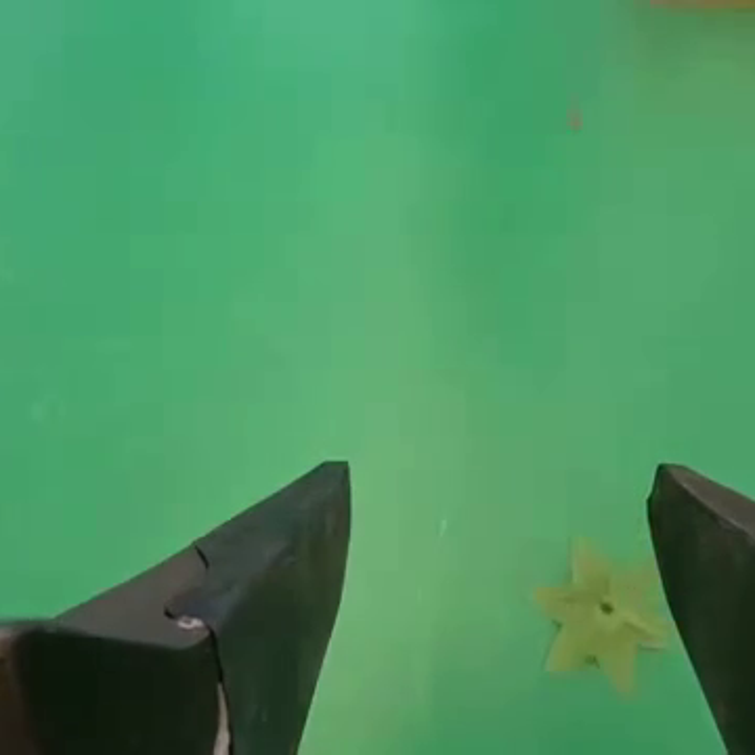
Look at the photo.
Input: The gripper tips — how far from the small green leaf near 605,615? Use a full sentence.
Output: The distance from the fingertips to the small green leaf near 605,615 is 0.114 metres.
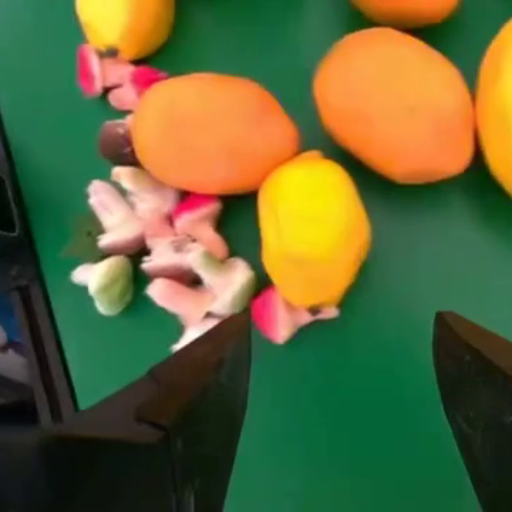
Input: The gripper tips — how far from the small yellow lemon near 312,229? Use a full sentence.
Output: The distance from the fingertips to the small yellow lemon near 312,229 is 0.090 metres.
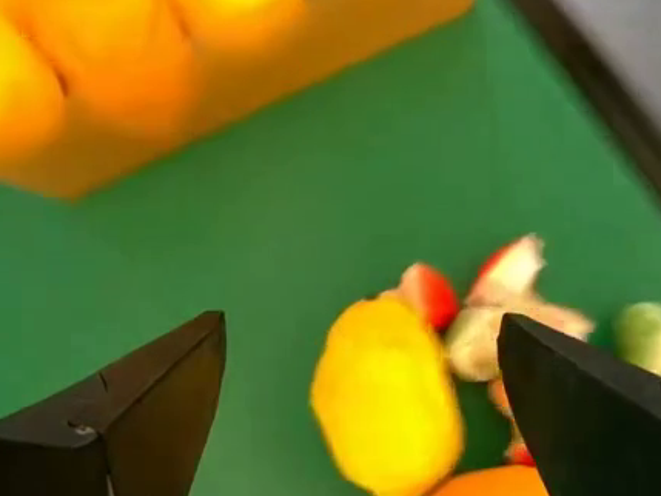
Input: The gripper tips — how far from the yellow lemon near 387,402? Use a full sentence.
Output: The distance from the fingertips to the yellow lemon near 387,402 is 0.056 metres.
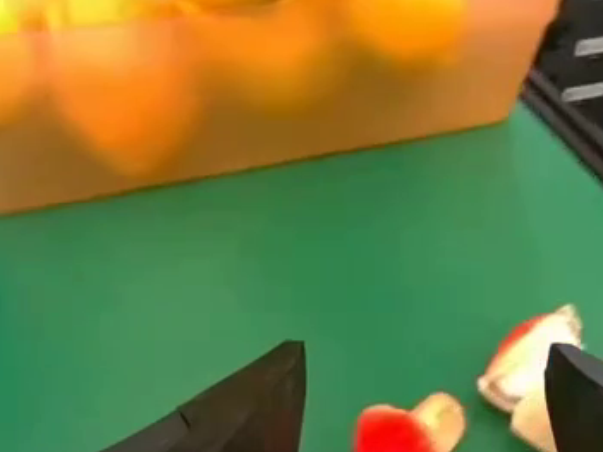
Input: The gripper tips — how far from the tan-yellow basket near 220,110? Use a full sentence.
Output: The distance from the fingertips to the tan-yellow basket near 220,110 is 0.143 metres.
